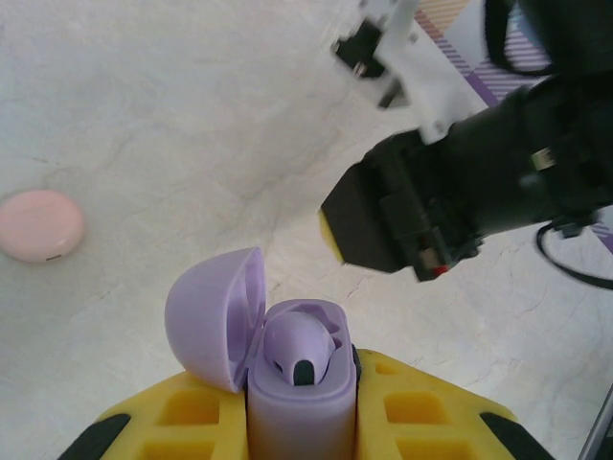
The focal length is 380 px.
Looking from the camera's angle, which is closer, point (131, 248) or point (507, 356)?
point (131, 248)

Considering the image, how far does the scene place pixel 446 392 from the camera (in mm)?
66

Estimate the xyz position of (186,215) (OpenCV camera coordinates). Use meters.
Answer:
(-0.092, -0.013, 0.302)

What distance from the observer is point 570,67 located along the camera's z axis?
0.378ft

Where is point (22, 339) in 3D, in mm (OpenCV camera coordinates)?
(-167, 65, 223)

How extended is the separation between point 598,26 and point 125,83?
34.4 centimetres

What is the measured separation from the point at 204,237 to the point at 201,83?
16.9 cm

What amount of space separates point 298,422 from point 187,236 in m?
0.252

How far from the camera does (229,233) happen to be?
310mm

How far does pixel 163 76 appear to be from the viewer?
1.171ft

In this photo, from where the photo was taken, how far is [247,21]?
44.6 cm

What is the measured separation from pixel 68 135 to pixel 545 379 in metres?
0.491

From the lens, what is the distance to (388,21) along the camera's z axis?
0.168 metres

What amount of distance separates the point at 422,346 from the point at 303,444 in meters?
0.301

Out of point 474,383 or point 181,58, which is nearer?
point 474,383

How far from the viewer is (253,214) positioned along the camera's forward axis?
327 mm

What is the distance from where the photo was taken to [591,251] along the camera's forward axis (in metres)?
0.517

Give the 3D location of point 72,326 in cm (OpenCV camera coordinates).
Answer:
(-14.5, 6.0, 23.6)

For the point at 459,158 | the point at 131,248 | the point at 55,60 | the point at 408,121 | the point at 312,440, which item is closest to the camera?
the point at 312,440

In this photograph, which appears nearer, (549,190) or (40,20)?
(549,190)

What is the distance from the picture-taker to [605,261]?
1.709 feet

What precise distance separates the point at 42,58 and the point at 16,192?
132 mm

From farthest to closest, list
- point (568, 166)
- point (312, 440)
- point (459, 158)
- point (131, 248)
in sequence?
point (131, 248)
point (459, 158)
point (568, 166)
point (312, 440)
